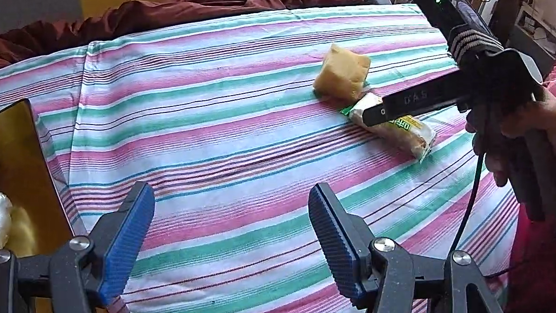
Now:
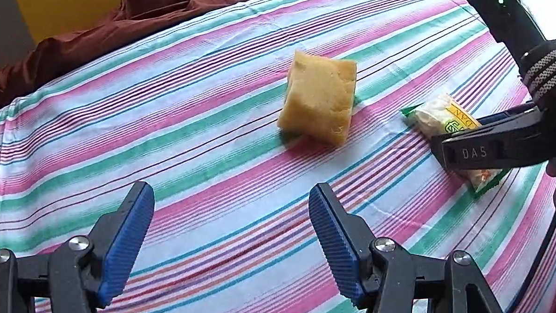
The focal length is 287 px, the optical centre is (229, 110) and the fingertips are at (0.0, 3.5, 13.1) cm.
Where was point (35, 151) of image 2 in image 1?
[121, 78]
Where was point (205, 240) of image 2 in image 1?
[265, 142]
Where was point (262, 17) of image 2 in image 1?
[303, 22]
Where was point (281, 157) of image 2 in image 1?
[316, 104]
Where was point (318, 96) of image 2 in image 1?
[343, 70]
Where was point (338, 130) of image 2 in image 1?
[353, 93]
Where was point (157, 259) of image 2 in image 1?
[229, 150]
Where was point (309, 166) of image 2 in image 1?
[334, 112]
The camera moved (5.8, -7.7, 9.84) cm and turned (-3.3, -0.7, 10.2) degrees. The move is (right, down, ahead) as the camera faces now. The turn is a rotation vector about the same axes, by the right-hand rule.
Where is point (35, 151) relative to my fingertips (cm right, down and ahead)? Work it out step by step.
Same point in image 1: (121, 78)
Lens distortion: too large to triangulate
Estimated depth ~ 24.0 cm
Right of the camera ~ -19.7 cm
Down from the camera ~ 4.2 cm
From the fingertips = (right, down, depth) - fingertips = (-19.7, 4.2, 24.0) - (0.0, 3.5, 13.1) = (-19.7, 0.7, 10.9) cm
Between the fingers? no
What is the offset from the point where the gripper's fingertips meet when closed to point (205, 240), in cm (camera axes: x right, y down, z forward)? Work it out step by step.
Same point in image 1: (265, 142)
Lens distortion: too large to triangulate
Estimated depth ~ 17.4 cm
Right of the camera ~ -1.6 cm
Down from the camera ~ 8.6 cm
From the fingertips = (right, down, depth) - fingertips = (-1.6, 8.6, 17.4) - (0.0, 3.5, 13.1) = (-1.6, 5.1, 4.3) cm
Between the fingers? no
